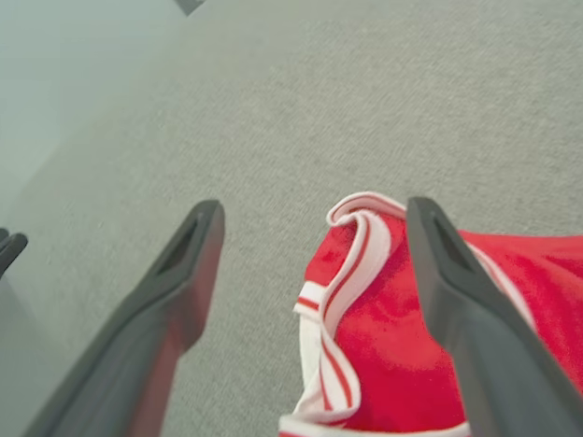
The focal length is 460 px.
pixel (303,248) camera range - 0.306 meters.
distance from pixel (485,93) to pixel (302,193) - 0.142 meters.
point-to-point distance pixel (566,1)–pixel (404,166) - 0.154 meters.
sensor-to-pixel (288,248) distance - 0.314 meters.
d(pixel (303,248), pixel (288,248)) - 0.013 meters.
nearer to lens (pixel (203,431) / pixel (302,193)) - Pixel (203,431).
